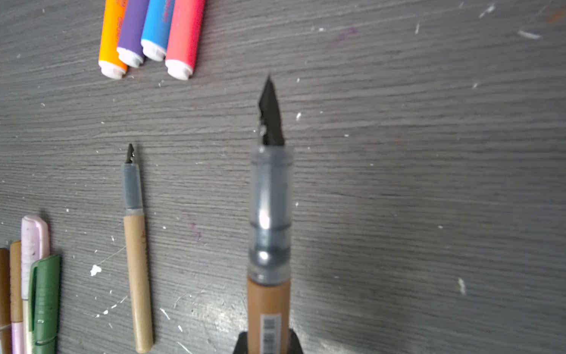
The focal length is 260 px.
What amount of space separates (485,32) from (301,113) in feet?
0.27

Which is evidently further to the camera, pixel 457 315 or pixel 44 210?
pixel 44 210

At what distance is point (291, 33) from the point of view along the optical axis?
0.14m

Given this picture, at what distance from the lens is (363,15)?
13.1cm

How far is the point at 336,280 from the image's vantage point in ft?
0.40

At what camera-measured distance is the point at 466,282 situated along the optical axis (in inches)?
4.28

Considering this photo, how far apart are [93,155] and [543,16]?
0.25 metres

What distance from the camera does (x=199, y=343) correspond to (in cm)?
14.1

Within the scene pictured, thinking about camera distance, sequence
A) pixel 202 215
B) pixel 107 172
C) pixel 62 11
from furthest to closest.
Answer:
pixel 62 11, pixel 107 172, pixel 202 215

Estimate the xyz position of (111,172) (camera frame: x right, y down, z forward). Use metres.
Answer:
(-0.119, -0.003, 0.170)

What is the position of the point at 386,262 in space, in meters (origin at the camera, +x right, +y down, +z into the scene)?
(0.047, 0.037, 0.118)

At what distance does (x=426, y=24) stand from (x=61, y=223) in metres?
0.26

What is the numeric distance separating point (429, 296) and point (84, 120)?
23.6 cm

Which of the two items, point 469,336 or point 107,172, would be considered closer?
point 469,336

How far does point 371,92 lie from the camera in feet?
0.41

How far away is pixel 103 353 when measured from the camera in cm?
16.0

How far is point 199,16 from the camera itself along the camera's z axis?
14.8cm

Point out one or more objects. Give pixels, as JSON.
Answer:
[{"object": "uncapped brown pen", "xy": [268, 300]}]
